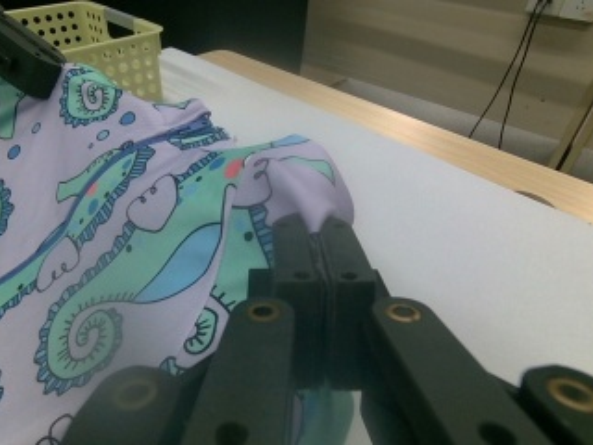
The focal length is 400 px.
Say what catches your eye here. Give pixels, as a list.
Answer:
- cloth [67, 230]

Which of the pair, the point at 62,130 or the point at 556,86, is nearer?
the point at 62,130

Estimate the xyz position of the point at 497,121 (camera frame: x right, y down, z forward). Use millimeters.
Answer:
(663, -335, 1372)

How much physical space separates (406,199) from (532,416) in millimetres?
297

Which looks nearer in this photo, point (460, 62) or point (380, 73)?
point (460, 62)

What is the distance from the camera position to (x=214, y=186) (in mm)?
163

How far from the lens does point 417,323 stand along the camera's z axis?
2.76 inches

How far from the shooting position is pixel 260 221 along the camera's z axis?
0.449ft

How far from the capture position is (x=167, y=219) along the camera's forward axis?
0.16 m

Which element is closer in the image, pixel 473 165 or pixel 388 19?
pixel 473 165

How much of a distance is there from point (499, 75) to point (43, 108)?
1394mm

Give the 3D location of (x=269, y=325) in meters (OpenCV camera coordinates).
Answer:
(-0.005, 0.017, 0.068)

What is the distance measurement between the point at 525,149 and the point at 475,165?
109.9 centimetres

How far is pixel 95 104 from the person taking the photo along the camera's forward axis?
7.86 inches

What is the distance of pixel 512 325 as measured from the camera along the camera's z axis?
0.822 ft

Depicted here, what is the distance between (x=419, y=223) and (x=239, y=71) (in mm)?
419

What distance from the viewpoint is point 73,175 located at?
19.6 cm

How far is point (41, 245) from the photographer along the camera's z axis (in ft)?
0.62
